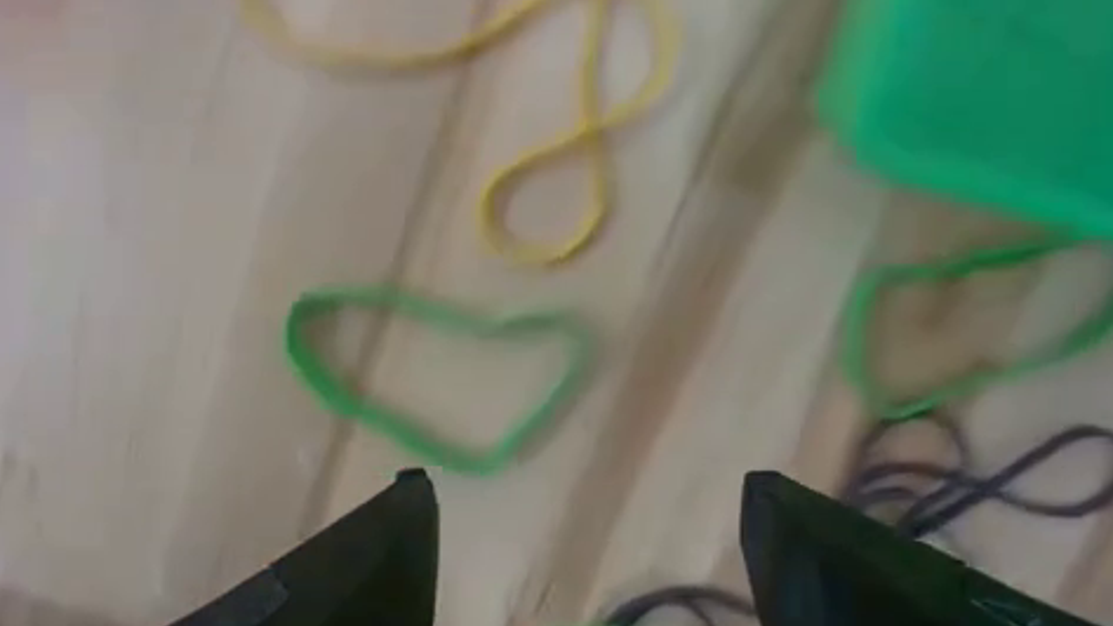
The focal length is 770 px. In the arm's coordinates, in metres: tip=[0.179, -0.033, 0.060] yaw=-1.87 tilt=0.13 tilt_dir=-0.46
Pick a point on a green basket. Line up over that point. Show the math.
Green basket: pixel (1048, 78)
Where the gripper would land: (561, 383)
Offset right in the picture ≈ 0.106 m
Offset up in the picture ≈ 0.069 m
Picture right, in the arm's axes = (cos(yaw), sin(yaw)) = (cos(-1.87), sin(-1.87)) = (-0.295, -0.956)
Picture up, in the arm's axes = (-sin(yaw), cos(yaw)) = (0.956, -0.295)
Move = offset right × picture right + offset up × picture up = 0.106 × (-0.295, -0.956) + 0.069 × (0.956, -0.295) = (0.035, -0.122) m
Goal = tip + move = (0.179, -0.033) + (0.035, -0.122) = (0.214, -0.155) m
Length of the move = √(0.035² + (-0.122)²) = 0.127 m
Lined up to begin with (within 0.02 m)? 0.127 ≥ 0.02, so no
